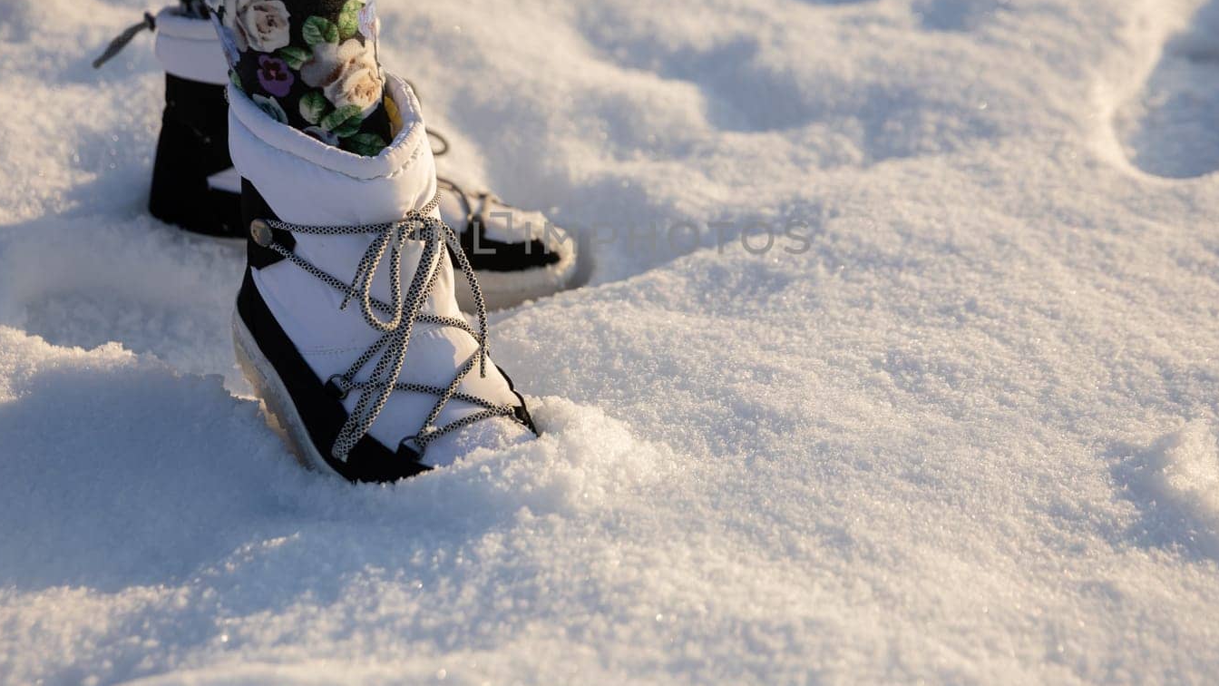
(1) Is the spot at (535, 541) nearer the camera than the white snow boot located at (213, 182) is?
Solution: yes
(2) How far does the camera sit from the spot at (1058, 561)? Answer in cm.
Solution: 60 cm
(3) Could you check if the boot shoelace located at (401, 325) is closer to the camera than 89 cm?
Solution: yes
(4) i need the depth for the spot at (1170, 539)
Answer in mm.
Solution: 608 mm
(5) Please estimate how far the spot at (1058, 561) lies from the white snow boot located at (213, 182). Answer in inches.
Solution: 20 in
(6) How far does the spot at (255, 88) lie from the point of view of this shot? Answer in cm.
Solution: 62 cm
